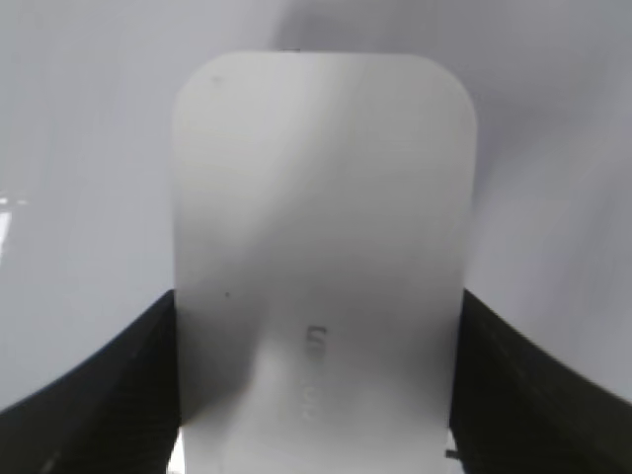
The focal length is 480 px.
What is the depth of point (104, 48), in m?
0.178
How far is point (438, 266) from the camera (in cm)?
10.2
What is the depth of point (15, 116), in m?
0.184
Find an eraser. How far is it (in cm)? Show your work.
Location: (322, 247)
Edge pixels: (175, 262), (463, 262)
Size in the image = 463 - 175 = 288 px
Real size ≈ 6.1 cm
Distance from the camera = focal length × real size / size in the image = 480 × 6.1 / 288 = 10.2 cm
